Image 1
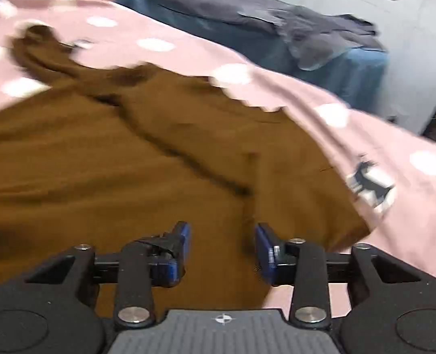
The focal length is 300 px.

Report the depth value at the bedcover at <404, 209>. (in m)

About 0.294m.

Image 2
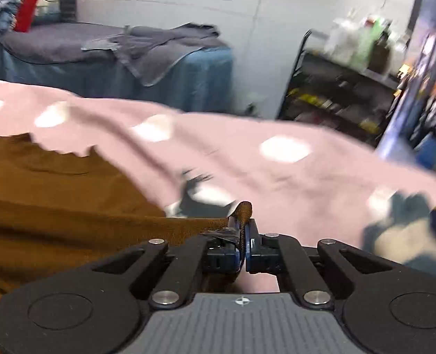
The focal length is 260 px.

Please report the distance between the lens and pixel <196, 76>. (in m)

About 0.834m.

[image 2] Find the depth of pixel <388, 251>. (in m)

About 0.114m.

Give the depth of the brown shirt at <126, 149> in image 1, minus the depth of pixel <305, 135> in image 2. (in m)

-0.059m.

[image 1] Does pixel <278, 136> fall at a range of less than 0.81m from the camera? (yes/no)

Yes.

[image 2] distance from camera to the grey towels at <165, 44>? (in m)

About 0.748m.

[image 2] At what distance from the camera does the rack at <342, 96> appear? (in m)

About 0.665m.

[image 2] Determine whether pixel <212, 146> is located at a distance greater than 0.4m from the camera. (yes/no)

No.

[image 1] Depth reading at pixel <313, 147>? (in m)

About 0.358m.

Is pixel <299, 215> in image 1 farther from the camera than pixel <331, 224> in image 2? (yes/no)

Yes.

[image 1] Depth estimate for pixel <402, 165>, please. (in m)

About 0.367m.

